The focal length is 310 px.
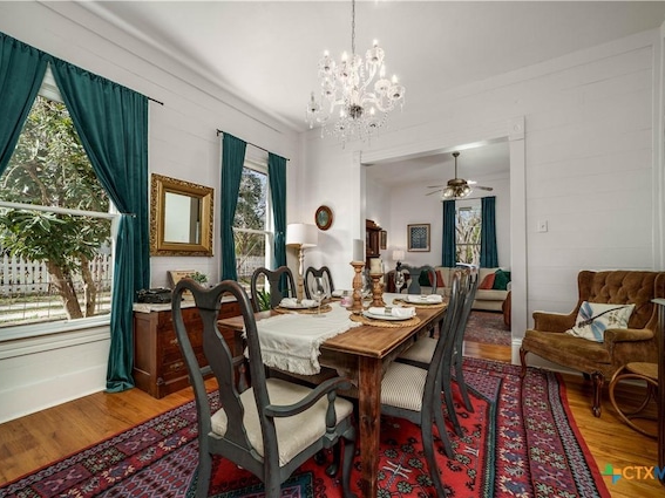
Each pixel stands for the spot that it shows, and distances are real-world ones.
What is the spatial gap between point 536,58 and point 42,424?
5207 millimetres

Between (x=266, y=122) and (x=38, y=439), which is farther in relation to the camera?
(x=266, y=122)

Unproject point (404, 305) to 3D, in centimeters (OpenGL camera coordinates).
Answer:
(53, -42, -234)

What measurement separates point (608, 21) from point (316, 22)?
2513 millimetres

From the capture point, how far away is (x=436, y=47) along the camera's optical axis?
9.95 ft

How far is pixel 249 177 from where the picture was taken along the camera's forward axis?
419 cm

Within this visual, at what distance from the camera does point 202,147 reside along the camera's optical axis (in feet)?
11.3

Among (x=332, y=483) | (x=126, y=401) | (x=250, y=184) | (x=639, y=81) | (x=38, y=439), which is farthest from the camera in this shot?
(x=250, y=184)

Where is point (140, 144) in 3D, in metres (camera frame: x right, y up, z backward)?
(-1.72, 0.93, -2.78)

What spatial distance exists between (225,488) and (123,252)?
6.66 ft

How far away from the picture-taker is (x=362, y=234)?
4553 mm

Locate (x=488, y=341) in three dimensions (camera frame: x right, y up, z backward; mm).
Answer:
(2031, -1209, -4141)

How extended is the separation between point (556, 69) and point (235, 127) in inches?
141

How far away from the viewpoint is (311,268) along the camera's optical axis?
2973 mm

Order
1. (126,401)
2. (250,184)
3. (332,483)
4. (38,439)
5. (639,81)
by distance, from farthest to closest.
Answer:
(250,184), (639,81), (126,401), (38,439), (332,483)

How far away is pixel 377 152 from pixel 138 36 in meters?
2.88

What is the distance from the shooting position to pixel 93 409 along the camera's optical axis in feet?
7.41

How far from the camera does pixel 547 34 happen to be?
2902 millimetres

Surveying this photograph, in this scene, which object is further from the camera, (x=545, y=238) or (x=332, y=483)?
(x=545, y=238)

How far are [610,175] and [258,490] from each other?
12.5ft

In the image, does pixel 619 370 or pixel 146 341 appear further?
pixel 146 341

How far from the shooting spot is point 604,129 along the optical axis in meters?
3.05

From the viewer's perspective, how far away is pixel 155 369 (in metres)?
2.48
